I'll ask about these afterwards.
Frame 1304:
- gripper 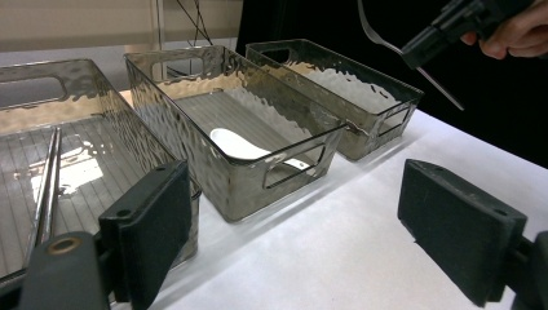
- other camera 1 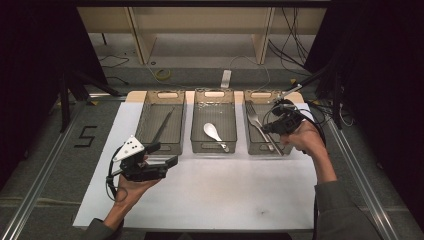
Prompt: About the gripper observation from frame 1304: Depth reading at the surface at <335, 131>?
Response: 29.6 cm from the camera.

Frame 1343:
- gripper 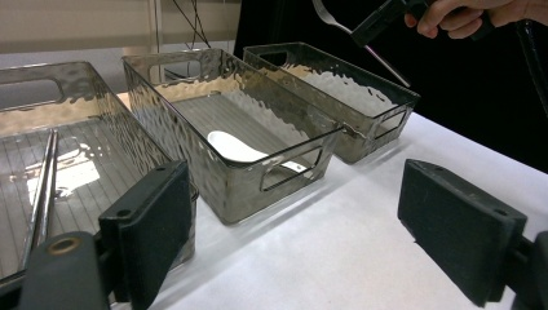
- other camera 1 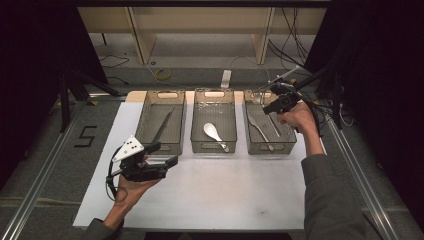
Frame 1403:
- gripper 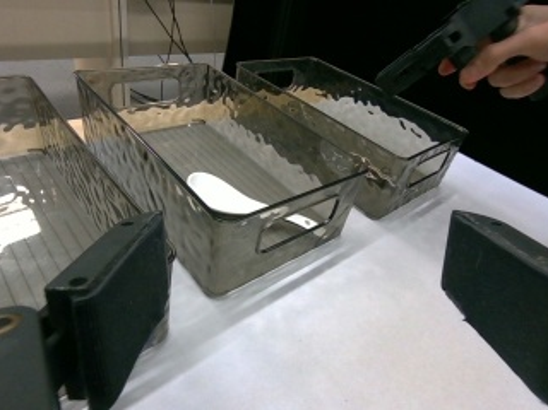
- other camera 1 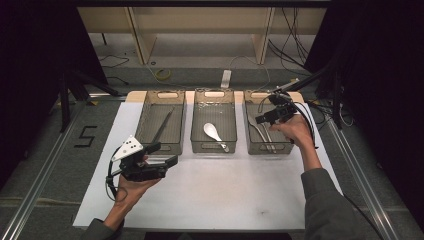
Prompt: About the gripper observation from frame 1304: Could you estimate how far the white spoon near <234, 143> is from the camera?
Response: The camera is 34.4 cm from the white spoon near <234, 143>.

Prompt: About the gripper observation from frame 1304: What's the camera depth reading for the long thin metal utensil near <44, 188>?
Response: 26.0 cm.

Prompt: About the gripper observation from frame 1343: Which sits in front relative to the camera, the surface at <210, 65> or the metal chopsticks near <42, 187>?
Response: Closer: the metal chopsticks near <42, 187>

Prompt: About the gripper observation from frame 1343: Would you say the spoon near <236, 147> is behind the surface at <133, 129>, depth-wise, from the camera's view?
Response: yes

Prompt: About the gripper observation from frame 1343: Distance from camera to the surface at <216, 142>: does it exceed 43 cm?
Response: no

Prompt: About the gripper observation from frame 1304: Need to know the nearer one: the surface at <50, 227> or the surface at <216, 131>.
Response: Closer: the surface at <50, 227>

